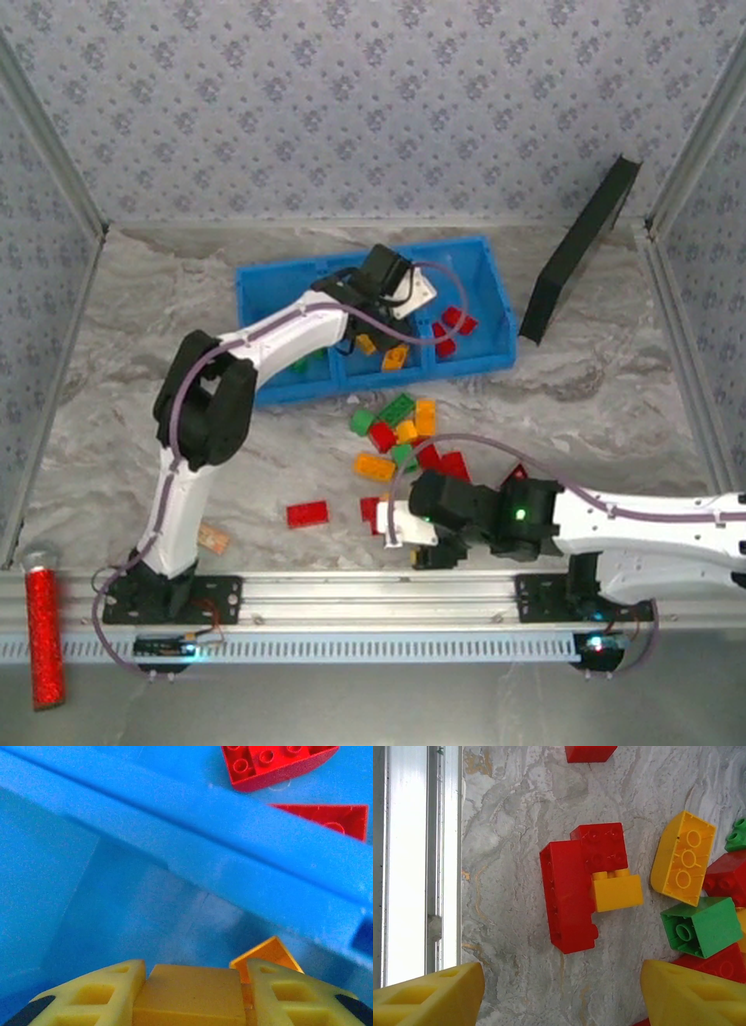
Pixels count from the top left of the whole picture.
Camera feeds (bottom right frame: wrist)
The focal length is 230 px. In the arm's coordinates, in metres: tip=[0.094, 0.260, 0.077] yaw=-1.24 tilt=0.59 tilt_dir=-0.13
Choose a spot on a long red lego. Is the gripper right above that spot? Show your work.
Long red lego: pixel (565, 897)
Where the gripper would land: (535, 946)
Offset right in the image ≈ 0.011 m
Offset up in the image ≈ 0.032 m
Image right, in the arm's axes = (cos(yaw), sin(yaw)) = (cos(-1.24), sin(-1.24)) = (0.325, -0.946)
Image up, in the arm's axes = (-sin(yaw), cos(yaw)) = (0.946, 0.325)
Move = offset right × image right + offset up × image up = 0.011 × (0.325, -0.946) + 0.032 × (0.946, 0.325) = (0.034, 0.000) m
Goal = tip + move = (0.094, 0.260) + (0.034, 0.000) = (0.128, 0.260) m
Length of the move = √(0.034² + 0.000²) = 0.034 m
Lined up (within 0.02 m)? 0.034 ≥ 0.02, so no
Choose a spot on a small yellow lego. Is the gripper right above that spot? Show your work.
Small yellow lego: pixel (617, 891)
Where the gripper would land: (535, 946)
Offset right in the image ≈ 0.044 m
Offset up in the image ≈ 0.036 m
Image right, in the arm's axes = (cos(yaw), sin(yaw)) = (cos(-1.24), sin(-1.24)) = (0.325, -0.946)
Image up, in the arm's axes = (-sin(yaw), cos(yaw)) = (0.946, 0.325)
Move = offset right × image right + offset up × image up = 0.044 × (0.325, -0.946) + 0.036 × (0.946, 0.325) = (0.048, -0.030) m
Goal = tip + move = (0.094, 0.260) + (0.048, -0.030) = (0.142, 0.230) m
Length of the move = √(0.048² + (-0.030)²) = 0.057 m
Lined up (within 0.02 m)? 0.057 ≥ 0.02, so no
